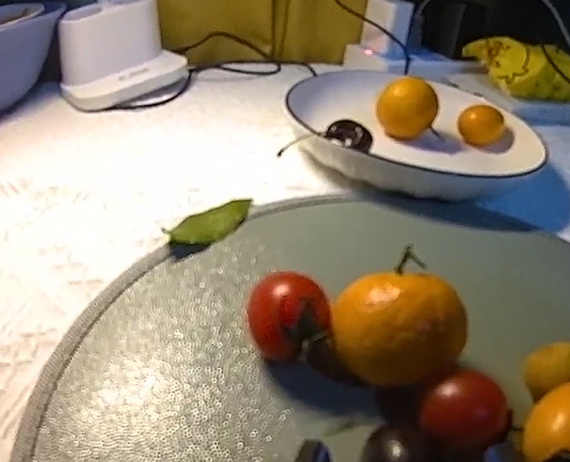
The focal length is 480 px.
[request] Could you tell me how far apart the surface at (413, 288) and the surface at (278, 279) really are? Round it.
[reply] Around 4 cm
[request] Need depth of the surface at (413, 288) from the camera. Round it.
[reply] Around 14 cm
[request] Would you say the surface at (278, 279) sits under 7 cm away from the camera? True or false?
[reply] False
[request] distance the surface at (212, 130) and the surface at (261, 399)
Round it.
[reply] Around 22 cm
[request] Camera-wise, the surface at (289, 353) or the surface at (212, 130), which is closer?
[reply] The surface at (289, 353)
[request] depth from camera for the surface at (304, 421)
Round it.
[reply] Around 15 cm
[request] What's the depth to the surface at (261, 399)? Round it.
[reply] Around 15 cm
